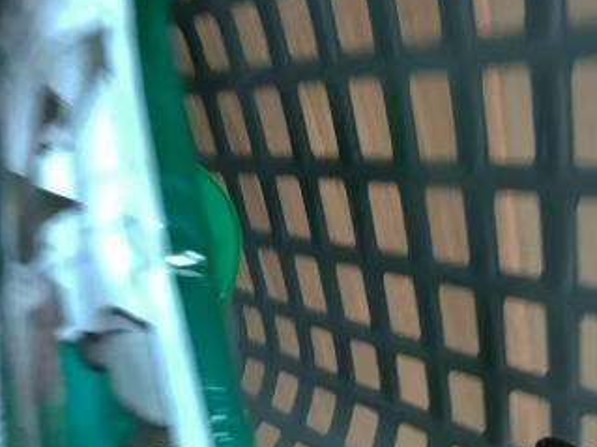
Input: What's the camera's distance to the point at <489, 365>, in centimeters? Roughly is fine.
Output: 20 cm
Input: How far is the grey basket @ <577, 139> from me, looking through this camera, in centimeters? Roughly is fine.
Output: 16 cm
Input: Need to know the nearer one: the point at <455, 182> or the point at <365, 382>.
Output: the point at <455, 182>
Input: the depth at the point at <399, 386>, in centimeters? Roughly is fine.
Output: 24 cm
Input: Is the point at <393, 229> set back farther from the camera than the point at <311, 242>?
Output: no
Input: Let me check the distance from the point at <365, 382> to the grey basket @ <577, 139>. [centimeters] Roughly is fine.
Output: 13 cm
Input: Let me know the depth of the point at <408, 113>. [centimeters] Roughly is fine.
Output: 19 cm
